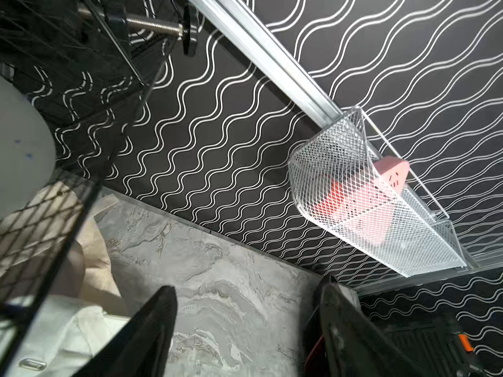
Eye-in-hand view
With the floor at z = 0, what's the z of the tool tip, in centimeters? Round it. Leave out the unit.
36
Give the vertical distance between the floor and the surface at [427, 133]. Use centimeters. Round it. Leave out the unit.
47
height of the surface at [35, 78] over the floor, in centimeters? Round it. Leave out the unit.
15
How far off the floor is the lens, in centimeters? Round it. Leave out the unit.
44
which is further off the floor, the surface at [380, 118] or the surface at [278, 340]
surface at [380, 118]
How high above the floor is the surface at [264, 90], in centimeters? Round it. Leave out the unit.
34
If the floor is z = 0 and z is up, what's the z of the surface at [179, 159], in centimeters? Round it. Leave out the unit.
14
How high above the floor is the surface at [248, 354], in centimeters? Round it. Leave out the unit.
0
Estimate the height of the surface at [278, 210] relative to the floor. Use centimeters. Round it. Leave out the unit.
15
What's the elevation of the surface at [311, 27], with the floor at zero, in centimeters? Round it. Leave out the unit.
43
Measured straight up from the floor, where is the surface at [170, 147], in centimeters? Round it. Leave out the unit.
15
